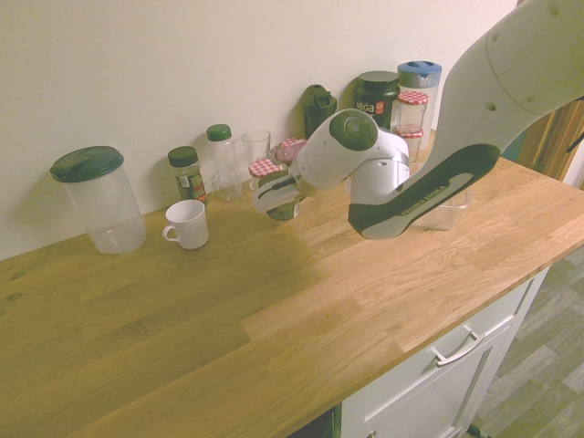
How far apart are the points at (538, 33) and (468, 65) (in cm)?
6.4
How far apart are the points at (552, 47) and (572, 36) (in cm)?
1.3
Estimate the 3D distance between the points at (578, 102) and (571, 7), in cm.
7.6
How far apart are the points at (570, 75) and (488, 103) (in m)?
0.061
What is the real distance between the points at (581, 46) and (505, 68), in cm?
5.1
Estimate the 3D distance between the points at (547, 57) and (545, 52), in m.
0.004
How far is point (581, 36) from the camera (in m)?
0.258
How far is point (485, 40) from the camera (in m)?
0.321
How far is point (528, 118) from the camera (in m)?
0.315
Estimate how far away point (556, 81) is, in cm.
28.2
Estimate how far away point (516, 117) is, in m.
0.318
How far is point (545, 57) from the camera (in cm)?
27.7
